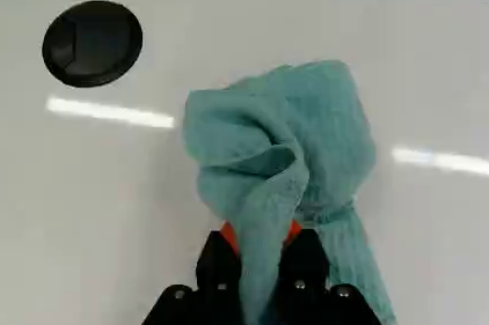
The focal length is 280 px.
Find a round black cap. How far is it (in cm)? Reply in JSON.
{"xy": [93, 44], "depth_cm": 24.2}
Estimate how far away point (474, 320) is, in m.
0.197
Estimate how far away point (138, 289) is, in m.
0.197
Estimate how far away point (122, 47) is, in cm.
24.2
